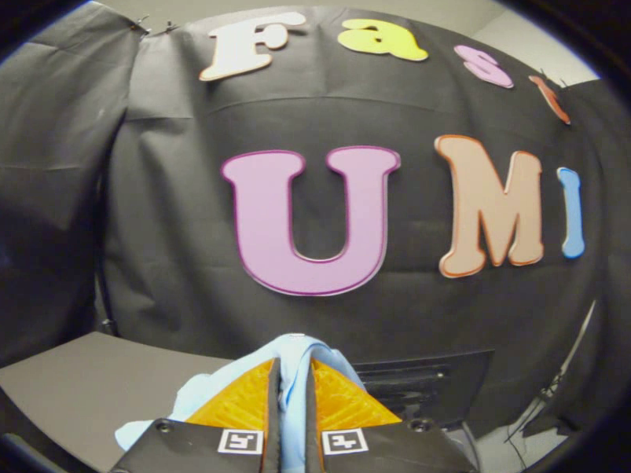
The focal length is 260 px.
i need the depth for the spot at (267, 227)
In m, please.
0.443 m
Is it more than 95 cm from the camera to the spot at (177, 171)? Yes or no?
No
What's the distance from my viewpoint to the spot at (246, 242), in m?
0.447 m
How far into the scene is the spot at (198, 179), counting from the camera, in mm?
445 mm
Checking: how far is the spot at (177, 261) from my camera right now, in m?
0.448 m
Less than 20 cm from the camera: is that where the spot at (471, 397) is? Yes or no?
No
